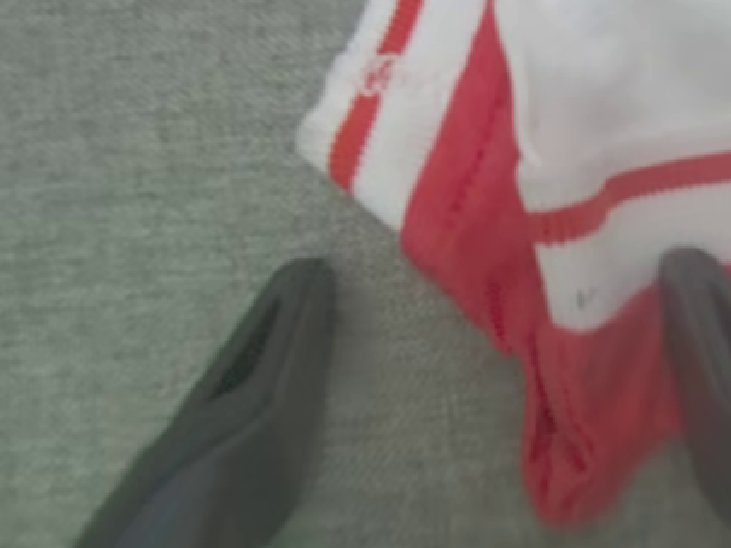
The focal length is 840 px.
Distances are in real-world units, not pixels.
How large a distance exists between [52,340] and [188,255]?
1.8 cm

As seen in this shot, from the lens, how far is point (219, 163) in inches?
4.20

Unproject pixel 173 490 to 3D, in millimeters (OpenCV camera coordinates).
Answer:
(-16, 19, 80)

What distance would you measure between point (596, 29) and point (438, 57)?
0.020 metres

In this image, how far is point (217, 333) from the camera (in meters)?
0.103

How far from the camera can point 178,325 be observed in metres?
0.104

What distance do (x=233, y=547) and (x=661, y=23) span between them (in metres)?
0.073

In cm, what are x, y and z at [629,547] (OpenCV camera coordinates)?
(2.9, 3.1, 9.1)

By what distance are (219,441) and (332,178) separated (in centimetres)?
3.5

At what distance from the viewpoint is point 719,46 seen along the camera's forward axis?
0.094m

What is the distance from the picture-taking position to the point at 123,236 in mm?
107

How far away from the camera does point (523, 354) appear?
0.095 metres

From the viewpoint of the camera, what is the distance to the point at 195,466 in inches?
3.21

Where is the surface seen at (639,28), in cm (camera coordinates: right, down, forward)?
(3.3, -3.0, 9.5)

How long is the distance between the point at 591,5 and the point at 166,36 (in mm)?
54

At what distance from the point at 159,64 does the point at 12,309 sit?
34 mm

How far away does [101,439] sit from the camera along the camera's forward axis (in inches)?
4.07

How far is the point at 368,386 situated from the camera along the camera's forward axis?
0.099 meters
